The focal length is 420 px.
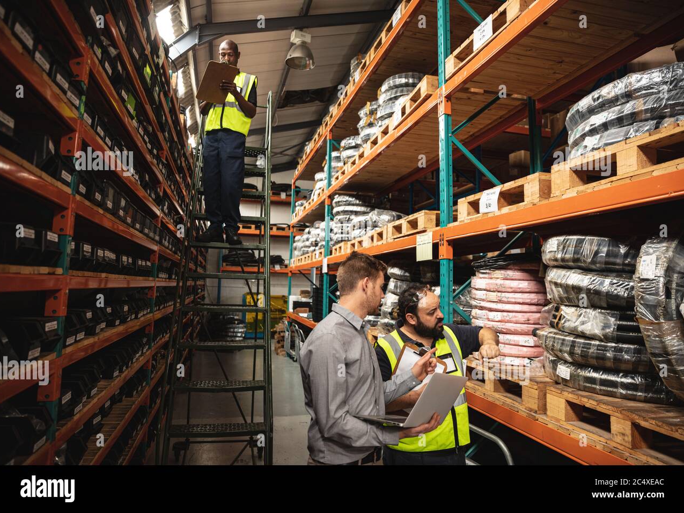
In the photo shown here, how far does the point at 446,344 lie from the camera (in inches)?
114

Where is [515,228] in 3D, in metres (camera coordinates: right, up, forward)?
(1.18, 0.19, 2.83)

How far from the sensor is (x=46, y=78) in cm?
190

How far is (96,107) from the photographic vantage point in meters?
3.49

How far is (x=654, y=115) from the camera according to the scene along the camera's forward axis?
2.10m

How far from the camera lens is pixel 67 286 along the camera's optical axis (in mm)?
2208

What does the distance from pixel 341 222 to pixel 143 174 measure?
322 cm

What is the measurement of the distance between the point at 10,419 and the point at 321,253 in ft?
21.3

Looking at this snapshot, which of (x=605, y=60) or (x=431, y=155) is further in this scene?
(x=431, y=155)

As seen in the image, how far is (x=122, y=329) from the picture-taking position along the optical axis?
3.40 metres

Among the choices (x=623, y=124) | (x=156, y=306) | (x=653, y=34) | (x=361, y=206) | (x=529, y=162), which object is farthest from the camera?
(x=361, y=206)

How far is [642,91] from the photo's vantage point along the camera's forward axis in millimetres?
2151

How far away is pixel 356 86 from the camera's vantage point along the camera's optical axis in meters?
6.19

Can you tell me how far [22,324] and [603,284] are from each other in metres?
2.95

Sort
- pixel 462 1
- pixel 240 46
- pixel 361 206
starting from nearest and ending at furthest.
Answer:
pixel 462 1, pixel 361 206, pixel 240 46

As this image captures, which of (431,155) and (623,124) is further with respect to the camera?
(431,155)

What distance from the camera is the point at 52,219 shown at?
2316mm

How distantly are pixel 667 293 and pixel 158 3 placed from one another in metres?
7.31

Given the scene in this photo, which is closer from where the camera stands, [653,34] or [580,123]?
[580,123]

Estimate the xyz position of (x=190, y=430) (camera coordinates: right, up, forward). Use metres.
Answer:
(-1.23, -1.41, 3.39)

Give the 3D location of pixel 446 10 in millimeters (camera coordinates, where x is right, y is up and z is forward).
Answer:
(922, 2177, 3703)

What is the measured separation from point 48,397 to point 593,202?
9.45 feet

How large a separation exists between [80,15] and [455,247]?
4.14m
